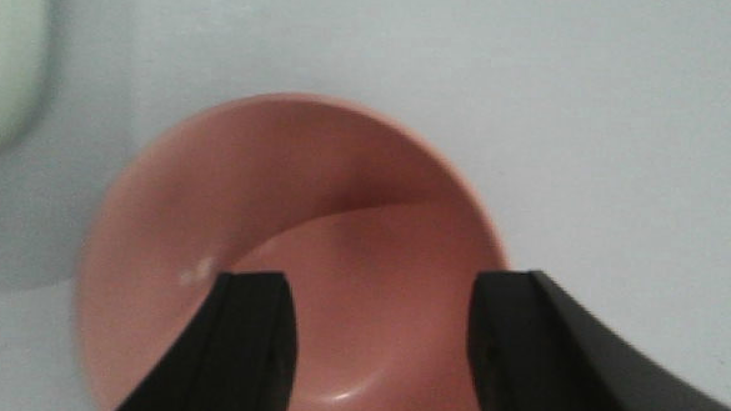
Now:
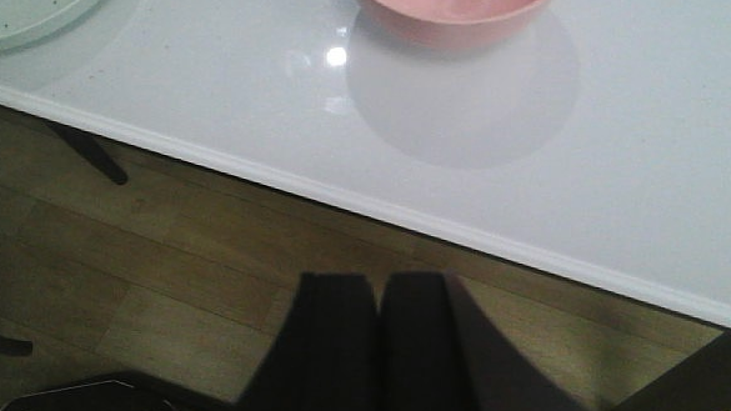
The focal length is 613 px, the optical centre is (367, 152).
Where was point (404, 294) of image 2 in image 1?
on the gripper
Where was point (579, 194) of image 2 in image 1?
out of view
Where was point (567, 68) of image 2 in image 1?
hidden
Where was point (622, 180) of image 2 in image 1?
out of view
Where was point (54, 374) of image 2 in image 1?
out of view
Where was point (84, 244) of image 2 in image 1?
hidden
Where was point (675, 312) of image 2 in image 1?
out of view
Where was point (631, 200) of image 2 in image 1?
out of view
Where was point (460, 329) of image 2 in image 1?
on the gripper
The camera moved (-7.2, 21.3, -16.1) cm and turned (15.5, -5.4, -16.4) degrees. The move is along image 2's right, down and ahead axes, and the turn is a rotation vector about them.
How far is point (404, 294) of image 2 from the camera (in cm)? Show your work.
Match in image 1: it moves with the camera, so can't triangulate
Estimated depth ≈ 10.2 cm
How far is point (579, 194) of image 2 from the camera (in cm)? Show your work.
Match in image 1: out of view, so can't triangulate
Estimated depth ≈ 32.4 cm
